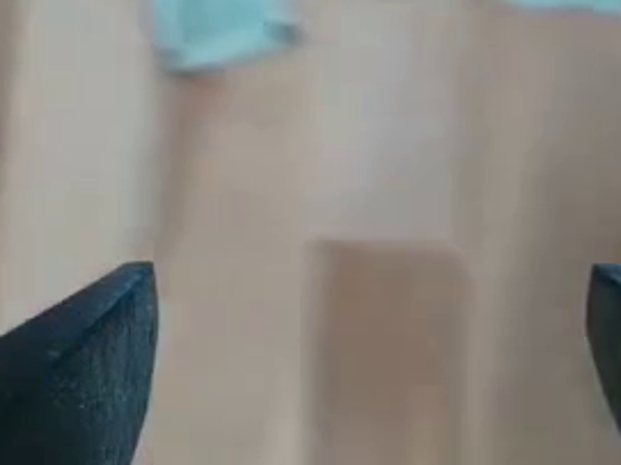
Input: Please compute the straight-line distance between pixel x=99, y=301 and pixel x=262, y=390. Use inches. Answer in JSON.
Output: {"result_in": 4.6}
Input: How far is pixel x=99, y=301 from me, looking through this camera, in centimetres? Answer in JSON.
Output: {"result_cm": 9.4}
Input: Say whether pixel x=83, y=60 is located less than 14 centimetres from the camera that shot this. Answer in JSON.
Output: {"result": false}
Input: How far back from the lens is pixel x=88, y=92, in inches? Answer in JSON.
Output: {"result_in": 8.0}
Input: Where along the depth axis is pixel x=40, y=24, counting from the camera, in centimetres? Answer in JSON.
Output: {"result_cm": 20.3}
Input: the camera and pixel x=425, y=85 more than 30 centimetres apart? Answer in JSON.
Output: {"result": false}
